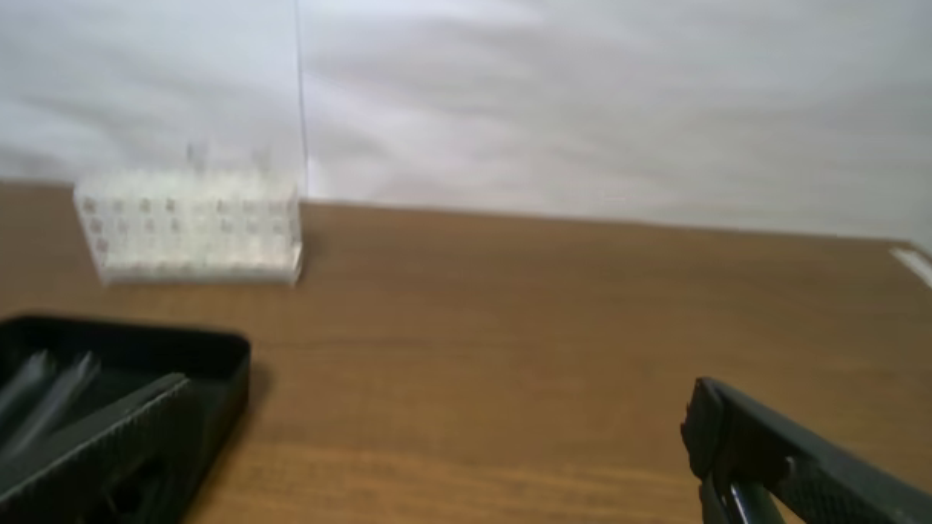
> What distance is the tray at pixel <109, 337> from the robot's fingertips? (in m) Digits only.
0.343
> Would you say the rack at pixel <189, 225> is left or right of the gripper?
left
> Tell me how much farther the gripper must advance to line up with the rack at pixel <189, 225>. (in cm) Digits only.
30.2
